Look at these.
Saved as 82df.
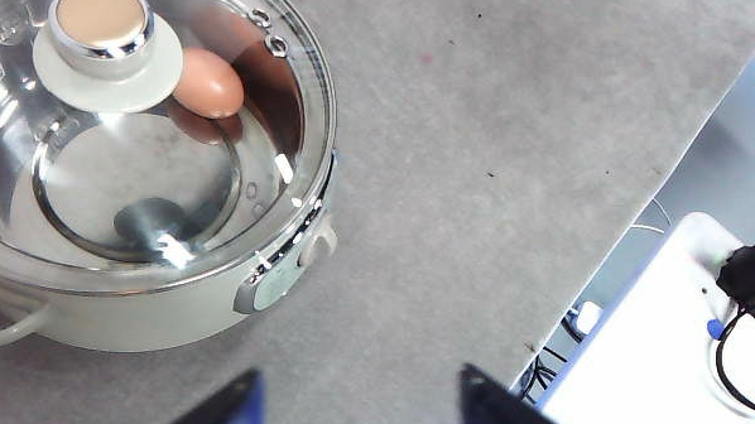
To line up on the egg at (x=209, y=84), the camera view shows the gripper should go up.
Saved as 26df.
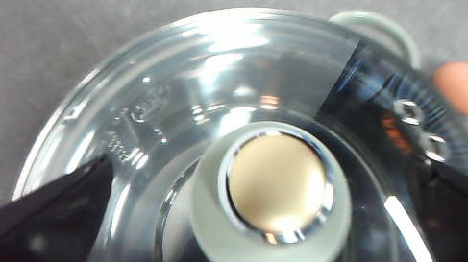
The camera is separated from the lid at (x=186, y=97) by 0.28 m.
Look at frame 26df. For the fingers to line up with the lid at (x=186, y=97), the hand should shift 0.05 m to the left.
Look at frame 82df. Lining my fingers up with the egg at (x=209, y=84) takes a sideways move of 0.11 m to the left.
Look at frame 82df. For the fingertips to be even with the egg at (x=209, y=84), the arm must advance 0.31 m.
